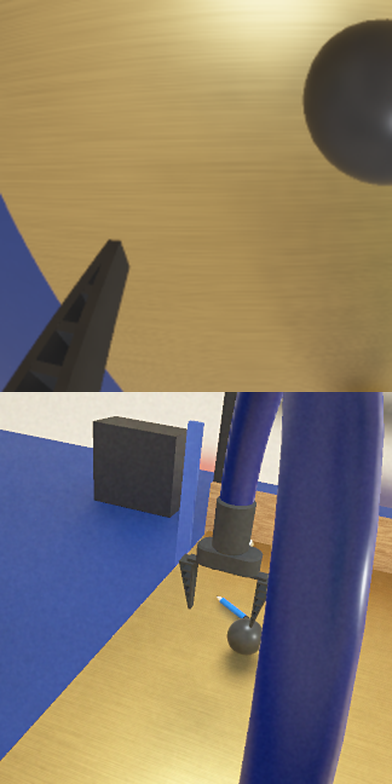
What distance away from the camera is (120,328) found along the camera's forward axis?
0.322 metres

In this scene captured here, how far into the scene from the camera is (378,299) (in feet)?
0.841

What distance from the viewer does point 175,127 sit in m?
0.185

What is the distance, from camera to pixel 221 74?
164mm

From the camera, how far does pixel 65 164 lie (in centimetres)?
21.0

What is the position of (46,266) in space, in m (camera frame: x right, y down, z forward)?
(-0.121, 0.058, 0.277)

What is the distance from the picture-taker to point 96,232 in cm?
24.3

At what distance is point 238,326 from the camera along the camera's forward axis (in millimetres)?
295

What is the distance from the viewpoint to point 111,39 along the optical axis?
0.159 m

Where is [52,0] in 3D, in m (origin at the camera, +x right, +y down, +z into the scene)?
(-0.072, -0.091, 0.149)

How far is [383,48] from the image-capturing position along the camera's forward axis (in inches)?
3.89
